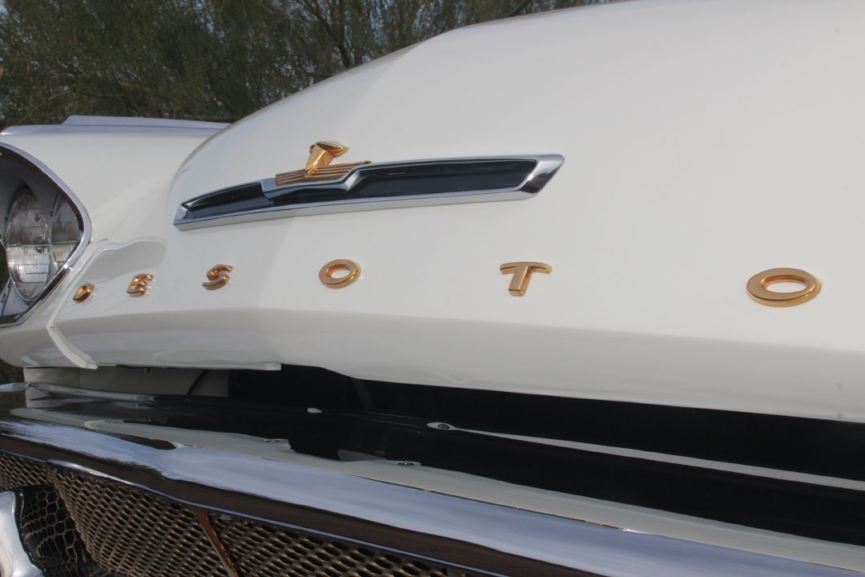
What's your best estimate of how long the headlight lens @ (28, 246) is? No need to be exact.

~14 centimeters

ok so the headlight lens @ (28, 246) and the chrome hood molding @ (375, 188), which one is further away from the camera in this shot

the headlight lens

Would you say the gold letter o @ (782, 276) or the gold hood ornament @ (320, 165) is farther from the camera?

the gold hood ornament

